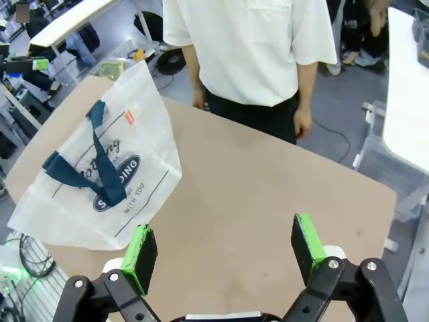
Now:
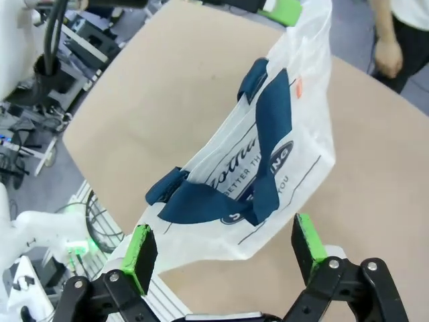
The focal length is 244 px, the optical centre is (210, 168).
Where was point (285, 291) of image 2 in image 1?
[158, 279]
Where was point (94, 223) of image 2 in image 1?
[26, 253]
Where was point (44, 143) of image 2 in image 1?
out of view
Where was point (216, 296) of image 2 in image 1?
hidden
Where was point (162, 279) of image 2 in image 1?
hidden
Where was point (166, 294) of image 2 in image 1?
hidden
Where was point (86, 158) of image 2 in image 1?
[23, 199]
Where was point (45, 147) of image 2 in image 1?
out of view
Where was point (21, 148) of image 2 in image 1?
out of view
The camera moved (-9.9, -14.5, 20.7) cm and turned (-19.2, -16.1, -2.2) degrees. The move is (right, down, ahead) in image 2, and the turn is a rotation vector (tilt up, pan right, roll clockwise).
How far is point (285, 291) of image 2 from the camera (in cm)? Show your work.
In image 1: (158, 279)
Lens distortion: too large to triangulate
Depth by eye: about 37.0 cm
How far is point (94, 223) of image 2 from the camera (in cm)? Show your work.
In image 1: (26, 253)
Lens distortion: too large to triangulate
Depth by eye: about 69.4 cm
